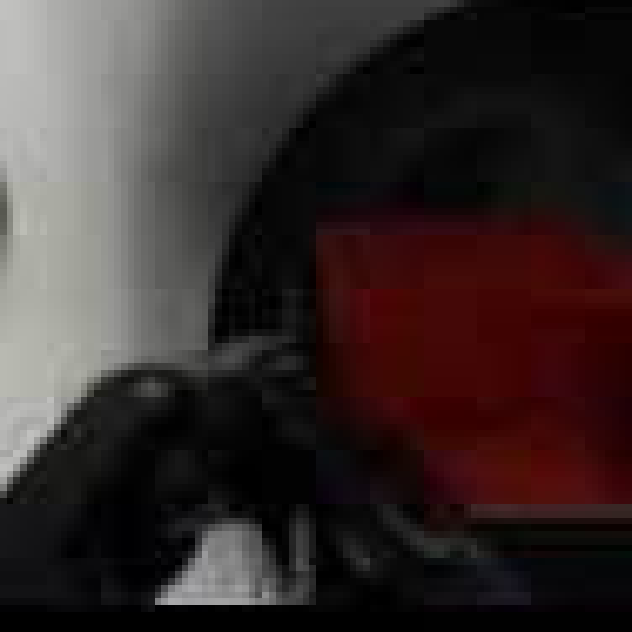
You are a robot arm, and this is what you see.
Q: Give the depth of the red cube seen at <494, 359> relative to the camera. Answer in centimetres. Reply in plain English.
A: The estimated depth of the red cube seen at <494, 359> from the camera is 12.7 centimetres.
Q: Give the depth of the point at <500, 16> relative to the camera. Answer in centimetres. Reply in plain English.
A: The estimated depth of the point at <500, 16> from the camera is 18.2 centimetres.
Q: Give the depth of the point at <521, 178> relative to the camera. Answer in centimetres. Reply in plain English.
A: The estimated depth of the point at <521, 178> from the camera is 23.8 centimetres.
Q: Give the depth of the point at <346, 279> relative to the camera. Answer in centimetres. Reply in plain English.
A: The estimated depth of the point at <346, 279> from the camera is 13.3 centimetres.
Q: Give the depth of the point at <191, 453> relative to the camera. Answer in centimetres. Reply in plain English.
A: The estimated depth of the point at <191, 453> from the camera is 11.2 centimetres.
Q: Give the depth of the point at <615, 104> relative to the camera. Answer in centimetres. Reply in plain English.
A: The estimated depth of the point at <615, 104> from the camera is 22.4 centimetres.
